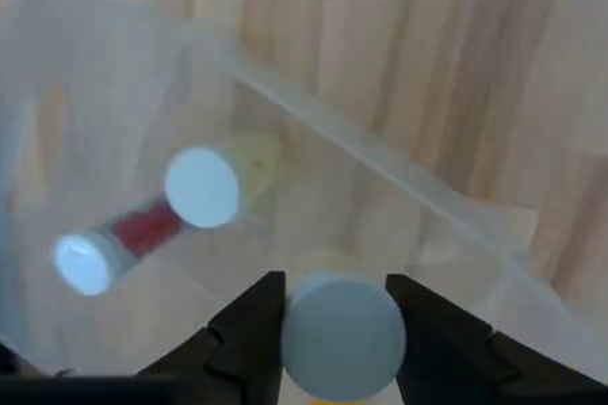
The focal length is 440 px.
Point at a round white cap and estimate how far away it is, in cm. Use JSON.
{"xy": [202, 182], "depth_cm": 13.8}
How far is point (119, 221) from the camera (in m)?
0.18
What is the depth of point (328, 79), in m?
0.18
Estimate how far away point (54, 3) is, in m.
0.19
